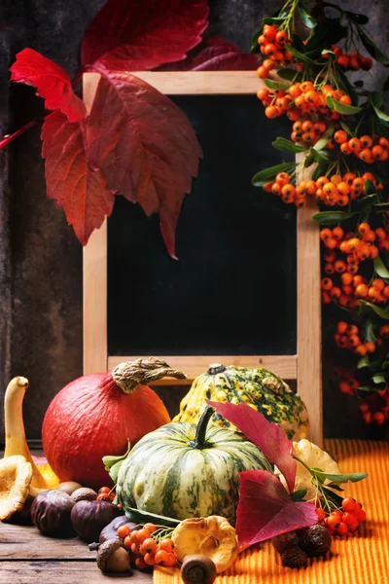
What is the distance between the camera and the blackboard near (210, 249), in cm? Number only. 100.4
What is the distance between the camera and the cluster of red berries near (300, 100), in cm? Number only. 95.7
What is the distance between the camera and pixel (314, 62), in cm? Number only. 96.9
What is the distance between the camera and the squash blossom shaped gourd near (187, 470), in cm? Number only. 78.7
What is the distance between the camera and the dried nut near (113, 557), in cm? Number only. 75.9
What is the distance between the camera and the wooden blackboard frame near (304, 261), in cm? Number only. 99.4
